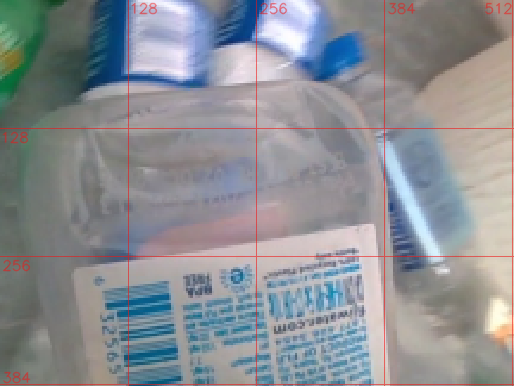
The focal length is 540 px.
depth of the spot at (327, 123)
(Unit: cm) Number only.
8.2
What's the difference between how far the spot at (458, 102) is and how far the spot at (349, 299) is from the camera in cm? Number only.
29.9
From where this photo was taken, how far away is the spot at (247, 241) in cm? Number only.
7.1
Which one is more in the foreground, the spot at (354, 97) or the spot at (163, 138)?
spot at (163, 138)
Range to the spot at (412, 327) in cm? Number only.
28.6
